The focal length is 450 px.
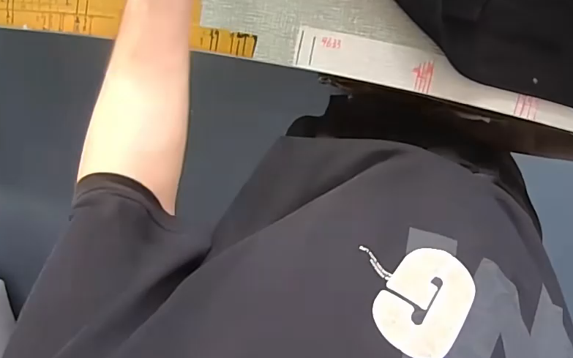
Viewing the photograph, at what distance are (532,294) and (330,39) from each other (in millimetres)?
284

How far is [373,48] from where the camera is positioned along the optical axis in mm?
405

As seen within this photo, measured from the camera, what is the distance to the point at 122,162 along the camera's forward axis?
0.996 ft

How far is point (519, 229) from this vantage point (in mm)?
338

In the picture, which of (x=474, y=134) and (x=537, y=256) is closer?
(x=537, y=256)

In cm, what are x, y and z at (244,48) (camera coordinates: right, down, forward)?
(-4.2, -12.5, 42.3)

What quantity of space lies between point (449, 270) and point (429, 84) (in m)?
0.19

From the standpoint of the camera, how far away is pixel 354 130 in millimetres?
525

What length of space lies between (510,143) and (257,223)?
1.090 ft

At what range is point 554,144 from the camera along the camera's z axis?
47.9cm

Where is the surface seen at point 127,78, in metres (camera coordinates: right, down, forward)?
(-0.111, -0.069, 0.296)

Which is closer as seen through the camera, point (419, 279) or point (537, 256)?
point (419, 279)

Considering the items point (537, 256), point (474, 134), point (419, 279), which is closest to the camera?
point (419, 279)

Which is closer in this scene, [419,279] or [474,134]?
[419,279]

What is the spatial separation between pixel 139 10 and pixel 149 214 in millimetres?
141

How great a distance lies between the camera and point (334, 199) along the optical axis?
1.130 ft

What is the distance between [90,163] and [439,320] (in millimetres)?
261

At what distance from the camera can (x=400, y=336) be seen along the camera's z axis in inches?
9.43

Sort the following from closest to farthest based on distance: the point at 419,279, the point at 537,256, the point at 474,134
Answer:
the point at 419,279, the point at 537,256, the point at 474,134

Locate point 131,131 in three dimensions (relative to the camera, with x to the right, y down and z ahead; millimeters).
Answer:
(-109, -32, 302)

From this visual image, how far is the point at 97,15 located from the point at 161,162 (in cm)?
22.5

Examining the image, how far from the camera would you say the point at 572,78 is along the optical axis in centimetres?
37.0

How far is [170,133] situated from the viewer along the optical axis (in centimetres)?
32.2
